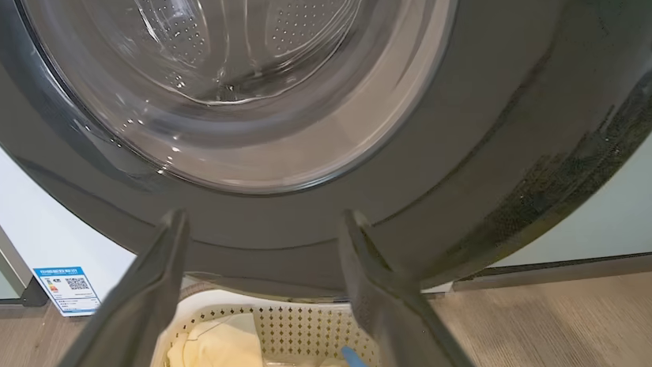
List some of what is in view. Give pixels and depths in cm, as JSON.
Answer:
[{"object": "washing machine", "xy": [0, 198], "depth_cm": 38.3}, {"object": "blue sticker", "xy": [68, 289], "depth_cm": 50.0}]

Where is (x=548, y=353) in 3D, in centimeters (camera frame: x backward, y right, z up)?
(-58.7, 30.5, -23.6)

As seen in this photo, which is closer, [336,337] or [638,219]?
[336,337]

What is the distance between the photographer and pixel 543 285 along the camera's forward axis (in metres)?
0.679

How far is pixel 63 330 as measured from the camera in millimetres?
559

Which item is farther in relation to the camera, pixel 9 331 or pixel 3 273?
pixel 9 331

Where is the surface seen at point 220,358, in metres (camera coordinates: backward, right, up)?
(-0.432, -0.119, -0.198)

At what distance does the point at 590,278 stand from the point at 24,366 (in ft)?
2.945

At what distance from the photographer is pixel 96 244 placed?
450 millimetres

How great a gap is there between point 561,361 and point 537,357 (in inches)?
1.21

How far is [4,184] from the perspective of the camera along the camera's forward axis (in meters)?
0.372

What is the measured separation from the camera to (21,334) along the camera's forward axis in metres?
0.548

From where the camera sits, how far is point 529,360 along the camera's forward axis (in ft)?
1.898

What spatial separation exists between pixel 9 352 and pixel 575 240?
2.753 feet

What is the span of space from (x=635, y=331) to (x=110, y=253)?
2.463ft

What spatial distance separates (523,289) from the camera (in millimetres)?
670

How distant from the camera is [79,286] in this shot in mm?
498
